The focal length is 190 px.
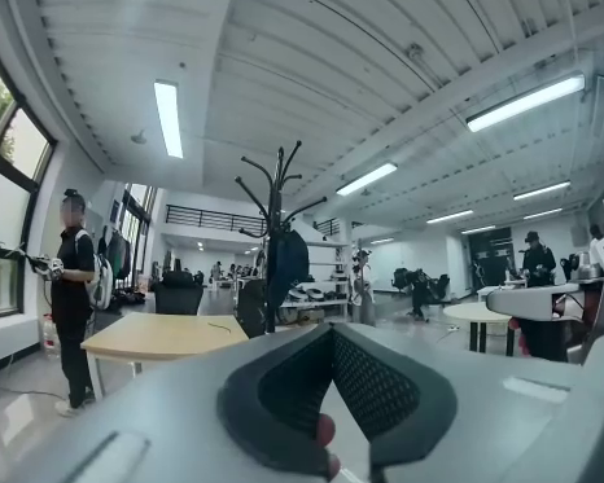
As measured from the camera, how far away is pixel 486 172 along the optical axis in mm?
2411

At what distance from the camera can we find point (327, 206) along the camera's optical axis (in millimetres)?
4477

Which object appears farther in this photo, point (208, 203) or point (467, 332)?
point (208, 203)

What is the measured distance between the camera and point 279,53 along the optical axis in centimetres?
119.3

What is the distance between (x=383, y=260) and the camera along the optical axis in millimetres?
4663

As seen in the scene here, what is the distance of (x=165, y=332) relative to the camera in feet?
3.904

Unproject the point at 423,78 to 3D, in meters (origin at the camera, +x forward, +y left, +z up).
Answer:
(1.200, -1.036, 1.470)

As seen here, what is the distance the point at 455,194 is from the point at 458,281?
2.366 metres

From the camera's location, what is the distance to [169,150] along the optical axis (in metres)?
1.975

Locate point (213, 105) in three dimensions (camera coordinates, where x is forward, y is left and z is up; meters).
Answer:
(1.761, 0.989, 1.425)

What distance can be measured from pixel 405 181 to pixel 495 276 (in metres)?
3.889

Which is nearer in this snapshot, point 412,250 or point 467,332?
point 467,332

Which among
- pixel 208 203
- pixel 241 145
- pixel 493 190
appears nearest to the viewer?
pixel 241 145

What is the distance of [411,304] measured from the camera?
4500 millimetres

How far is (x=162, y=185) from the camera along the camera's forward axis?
330.2cm

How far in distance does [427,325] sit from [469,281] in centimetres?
222.9

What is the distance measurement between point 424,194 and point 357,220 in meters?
1.655

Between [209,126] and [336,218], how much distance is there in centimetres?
332.1

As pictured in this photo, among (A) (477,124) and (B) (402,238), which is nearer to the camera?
(A) (477,124)

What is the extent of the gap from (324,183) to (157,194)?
659.1cm

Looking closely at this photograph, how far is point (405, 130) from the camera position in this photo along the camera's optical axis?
68.07 inches

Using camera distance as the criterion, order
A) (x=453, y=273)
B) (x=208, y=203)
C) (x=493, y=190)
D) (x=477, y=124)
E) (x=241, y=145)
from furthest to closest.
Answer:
(x=208, y=203), (x=453, y=273), (x=493, y=190), (x=241, y=145), (x=477, y=124)

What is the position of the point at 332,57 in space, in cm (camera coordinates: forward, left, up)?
(119.1, -19.7, 148.9)
